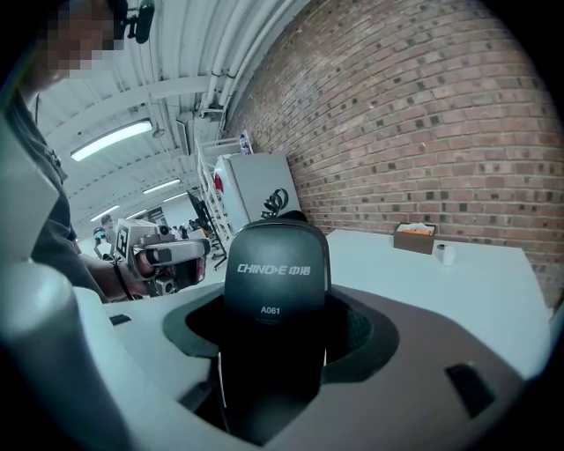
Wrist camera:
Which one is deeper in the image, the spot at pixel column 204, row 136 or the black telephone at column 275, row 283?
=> The spot at pixel column 204, row 136
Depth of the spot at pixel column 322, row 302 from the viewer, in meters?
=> 0.078 meters
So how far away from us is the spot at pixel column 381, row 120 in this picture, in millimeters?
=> 503 millimeters
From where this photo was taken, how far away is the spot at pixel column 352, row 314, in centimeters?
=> 6.1 centimeters
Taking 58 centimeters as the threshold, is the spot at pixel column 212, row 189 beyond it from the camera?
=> Yes
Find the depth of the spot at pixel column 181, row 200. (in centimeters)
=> 425.3 centimeters
